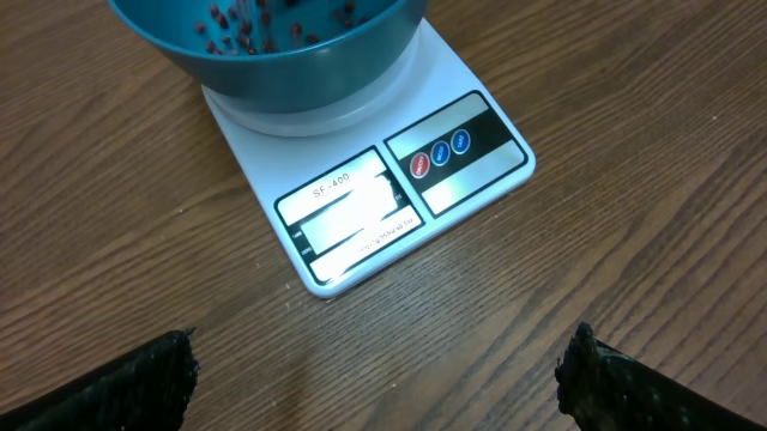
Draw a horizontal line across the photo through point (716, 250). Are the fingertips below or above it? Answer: The fingertips appear below point (716, 250) in the photo.
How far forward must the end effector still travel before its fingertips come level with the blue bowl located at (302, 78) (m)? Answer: The blue bowl located at (302, 78) is 0.110m ahead.
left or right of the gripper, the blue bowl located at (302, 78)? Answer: The answer is left.
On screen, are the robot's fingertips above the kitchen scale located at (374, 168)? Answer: No.
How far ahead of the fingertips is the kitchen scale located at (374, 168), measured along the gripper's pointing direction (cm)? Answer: Approximately 14.3cm.
